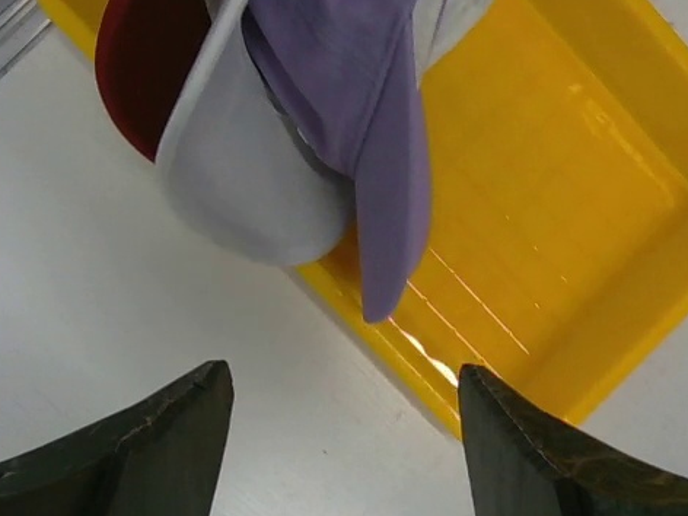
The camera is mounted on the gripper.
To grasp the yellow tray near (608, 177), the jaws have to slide right.
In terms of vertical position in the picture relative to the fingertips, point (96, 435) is further down.
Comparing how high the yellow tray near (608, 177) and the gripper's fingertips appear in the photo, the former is higher.
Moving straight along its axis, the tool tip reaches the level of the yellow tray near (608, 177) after 0.231 metres.
